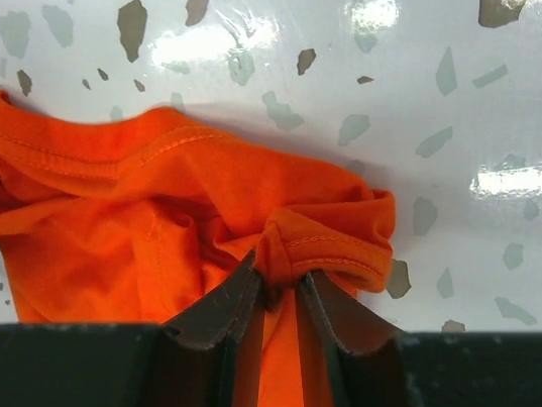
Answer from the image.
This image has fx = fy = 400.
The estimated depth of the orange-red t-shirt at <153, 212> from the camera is 17.9 cm.
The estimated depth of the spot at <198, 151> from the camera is 15.7 cm.
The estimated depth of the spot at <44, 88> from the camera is 19.8 cm.
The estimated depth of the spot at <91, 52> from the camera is 18.1 cm.
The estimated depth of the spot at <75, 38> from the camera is 18.1 cm.
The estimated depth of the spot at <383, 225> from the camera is 14.7 cm.
